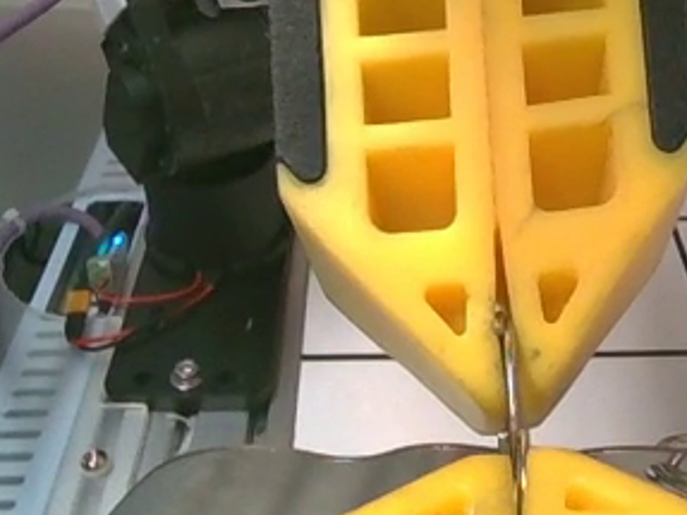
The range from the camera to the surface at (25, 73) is 0.634 m.
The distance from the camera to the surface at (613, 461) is 0.398 m.
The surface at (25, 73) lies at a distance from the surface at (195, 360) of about 0.290 m.
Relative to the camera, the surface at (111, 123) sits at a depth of 0.415 m.
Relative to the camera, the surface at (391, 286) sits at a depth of 0.111 m.
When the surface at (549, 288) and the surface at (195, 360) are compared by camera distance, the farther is the surface at (195, 360).
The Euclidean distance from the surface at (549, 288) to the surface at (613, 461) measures 0.312 m.
